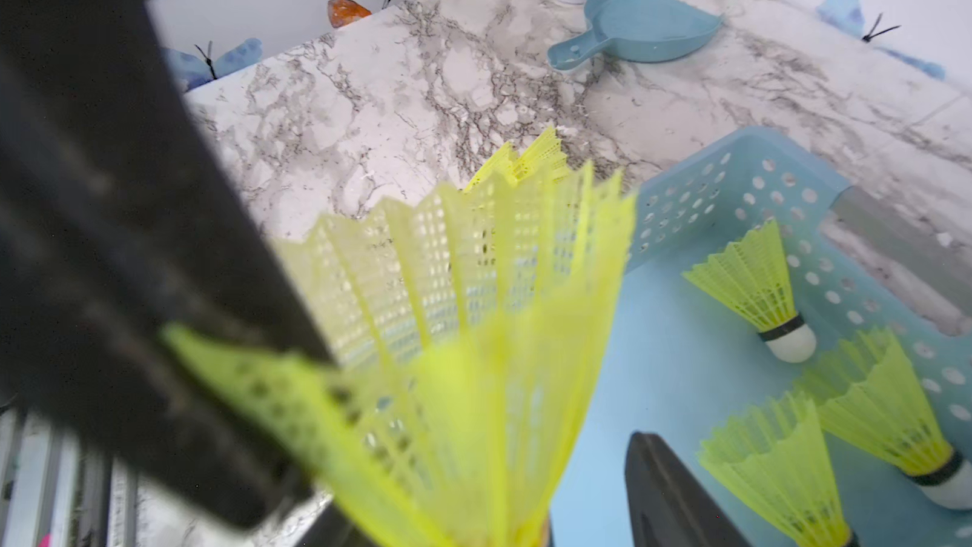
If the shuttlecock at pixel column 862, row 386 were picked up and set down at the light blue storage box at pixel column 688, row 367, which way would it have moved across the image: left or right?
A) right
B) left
B
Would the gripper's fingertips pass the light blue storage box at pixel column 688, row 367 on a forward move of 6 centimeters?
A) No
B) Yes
A
